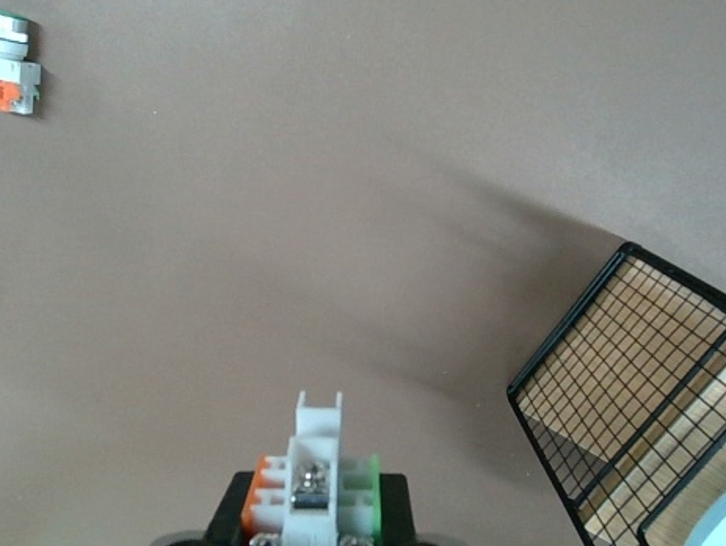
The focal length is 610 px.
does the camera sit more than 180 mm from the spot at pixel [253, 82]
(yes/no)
Yes.
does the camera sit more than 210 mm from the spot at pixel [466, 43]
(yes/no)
Yes.
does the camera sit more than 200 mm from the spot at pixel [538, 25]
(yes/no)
Yes.
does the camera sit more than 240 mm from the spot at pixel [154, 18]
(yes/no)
Yes.
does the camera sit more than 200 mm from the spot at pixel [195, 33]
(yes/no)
Yes.
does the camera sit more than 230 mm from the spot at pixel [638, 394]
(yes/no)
Yes.
